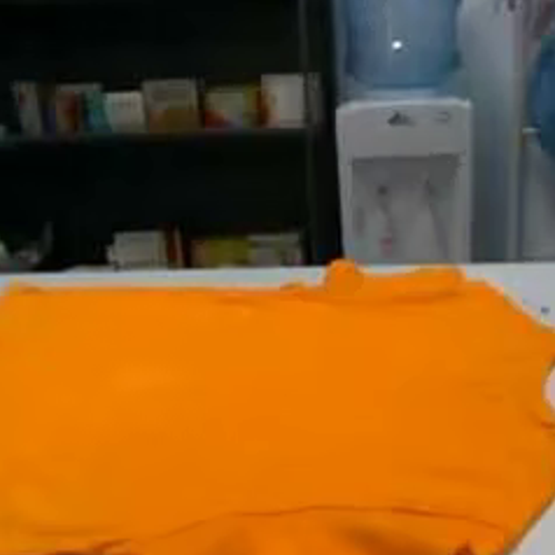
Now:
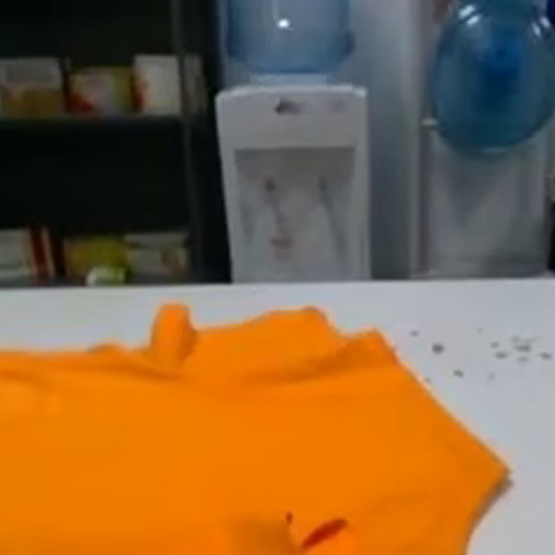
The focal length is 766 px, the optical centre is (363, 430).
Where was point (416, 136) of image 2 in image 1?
[516, 144]
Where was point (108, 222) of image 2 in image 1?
[232, 225]
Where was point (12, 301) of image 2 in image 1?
[208, 278]
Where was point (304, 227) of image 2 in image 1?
[411, 227]
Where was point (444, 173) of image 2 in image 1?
[541, 177]
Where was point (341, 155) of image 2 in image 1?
[447, 161]
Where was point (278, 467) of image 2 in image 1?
[435, 380]
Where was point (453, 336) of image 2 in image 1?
out of view
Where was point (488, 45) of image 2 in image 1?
out of view
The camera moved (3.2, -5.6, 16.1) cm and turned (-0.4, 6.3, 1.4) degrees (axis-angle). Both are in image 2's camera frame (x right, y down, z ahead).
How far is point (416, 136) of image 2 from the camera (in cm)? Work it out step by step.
In image 1: (516, 144)
Lens distortion: small
Corrected for the turn = (516, 144) rotated by (0.4, -6.3, -1.4) degrees = (423, 140)
Shift in x = 423 - 416 = 7 px, too small to triangulate
Depth ~ 158.1 cm
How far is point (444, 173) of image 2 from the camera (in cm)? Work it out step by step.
In image 1: (541, 177)
Lens distortion: small
Corrected for the turn = (541, 177) rotated by (0.4, -6.3, -1.4) degrees = (448, 173)
Shift in x = 448 - 444 = 4 px, too small to triangulate
Depth ~ 190.5 cm
